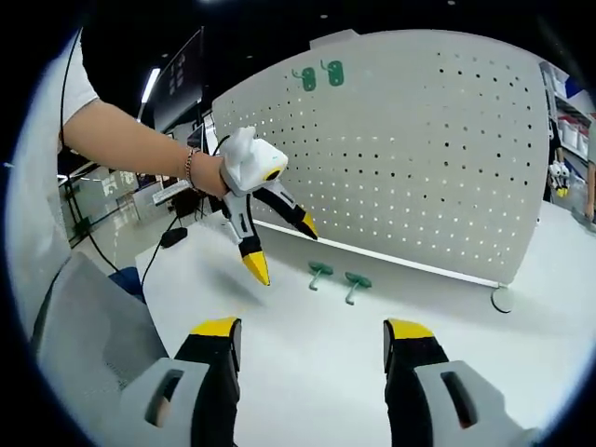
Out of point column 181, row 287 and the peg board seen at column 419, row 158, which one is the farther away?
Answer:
point column 181, row 287
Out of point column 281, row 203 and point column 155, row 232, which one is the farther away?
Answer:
point column 155, row 232
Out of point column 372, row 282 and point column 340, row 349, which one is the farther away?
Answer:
point column 372, row 282
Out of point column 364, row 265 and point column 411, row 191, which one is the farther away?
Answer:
point column 364, row 265
